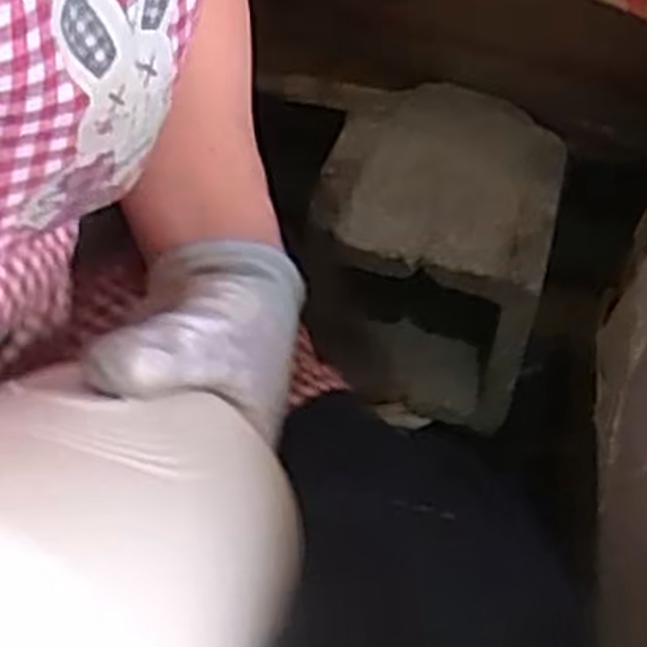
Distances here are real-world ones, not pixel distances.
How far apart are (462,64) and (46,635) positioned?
32.15 inches

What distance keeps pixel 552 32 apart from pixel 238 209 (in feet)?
1.85

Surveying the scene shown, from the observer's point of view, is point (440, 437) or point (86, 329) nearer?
point (86, 329)

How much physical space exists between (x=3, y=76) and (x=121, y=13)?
4.1cm

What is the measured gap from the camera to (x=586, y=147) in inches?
36.57

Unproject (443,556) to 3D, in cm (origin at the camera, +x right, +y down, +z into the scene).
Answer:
(10.6, 20.4, 95.7)

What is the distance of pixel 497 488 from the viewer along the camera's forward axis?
3.146 ft

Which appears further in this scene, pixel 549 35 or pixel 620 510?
pixel 549 35

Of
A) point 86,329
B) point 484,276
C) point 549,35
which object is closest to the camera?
point 86,329

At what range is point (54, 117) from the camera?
281mm

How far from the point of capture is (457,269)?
833 millimetres

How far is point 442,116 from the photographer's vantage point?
909 millimetres

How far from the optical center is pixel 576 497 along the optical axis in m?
0.91

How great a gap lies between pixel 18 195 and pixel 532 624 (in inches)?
27.96

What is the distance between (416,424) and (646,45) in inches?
15.06

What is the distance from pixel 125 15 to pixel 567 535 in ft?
2.36

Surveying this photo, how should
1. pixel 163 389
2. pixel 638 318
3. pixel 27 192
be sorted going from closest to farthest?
1. pixel 27 192
2. pixel 163 389
3. pixel 638 318

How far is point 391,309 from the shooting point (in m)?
1.04

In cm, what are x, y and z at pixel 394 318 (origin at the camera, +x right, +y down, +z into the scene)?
(6.8, -0.5, 103.6)

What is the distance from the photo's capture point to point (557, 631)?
0.88 meters

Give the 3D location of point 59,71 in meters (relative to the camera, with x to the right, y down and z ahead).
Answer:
(-0.064, -0.061, 0.271)

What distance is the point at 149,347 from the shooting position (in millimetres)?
345

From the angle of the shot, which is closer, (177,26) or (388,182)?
(177,26)
